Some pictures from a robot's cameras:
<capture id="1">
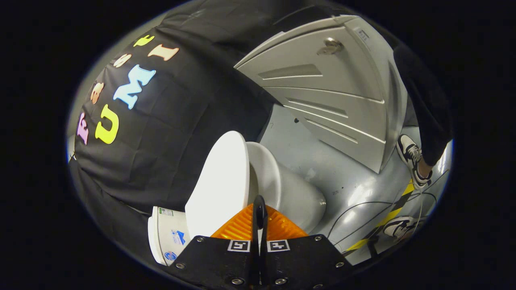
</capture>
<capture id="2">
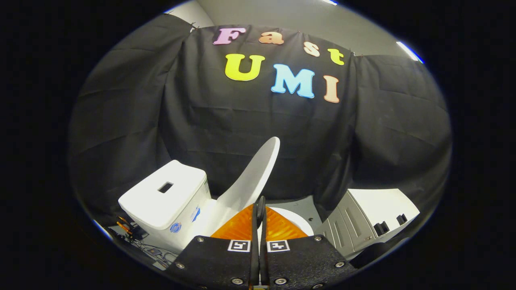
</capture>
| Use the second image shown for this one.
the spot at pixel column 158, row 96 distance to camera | 77.4 centimetres |
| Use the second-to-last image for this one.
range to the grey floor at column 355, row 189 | 32.7 centimetres |
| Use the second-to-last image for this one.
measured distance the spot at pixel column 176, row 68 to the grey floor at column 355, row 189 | 129.8 centimetres |
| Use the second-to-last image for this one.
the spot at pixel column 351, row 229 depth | 26.0 centimetres |
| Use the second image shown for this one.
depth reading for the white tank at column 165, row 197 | 28.8 centimetres |
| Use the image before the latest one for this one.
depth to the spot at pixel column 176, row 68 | 63.8 centimetres |
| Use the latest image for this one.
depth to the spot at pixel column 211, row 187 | 119.1 centimetres |
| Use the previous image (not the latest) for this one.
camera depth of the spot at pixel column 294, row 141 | 63.0 centimetres |
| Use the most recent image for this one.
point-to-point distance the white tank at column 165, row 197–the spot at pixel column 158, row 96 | 103.1 centimetres |
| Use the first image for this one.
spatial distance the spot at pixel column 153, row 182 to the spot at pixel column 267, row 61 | 121.2 centimetres |
